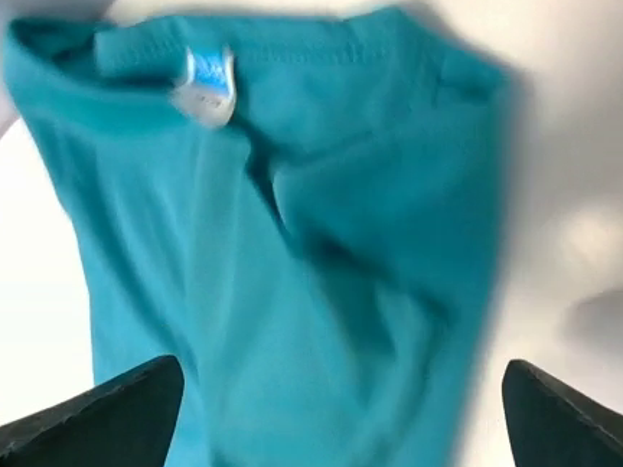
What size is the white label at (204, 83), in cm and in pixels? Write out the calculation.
Physical size ~ 2.6 cm
Opposite edges: (204, 51), (204, 124)
Size in the image = 124 - 51 = 73 px
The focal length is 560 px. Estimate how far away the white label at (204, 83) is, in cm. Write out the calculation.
Distance = focal length * physical size / size in the image = 560 * 2.6 / 73 = 19.9 cm
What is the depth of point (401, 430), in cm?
20.5
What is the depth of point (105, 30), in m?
0.214
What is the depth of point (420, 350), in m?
0.189
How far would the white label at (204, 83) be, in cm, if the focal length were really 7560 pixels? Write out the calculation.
Distance = focal length * physical size / size in the image = 7560 * 2.6 / 73 = 269.3 cm
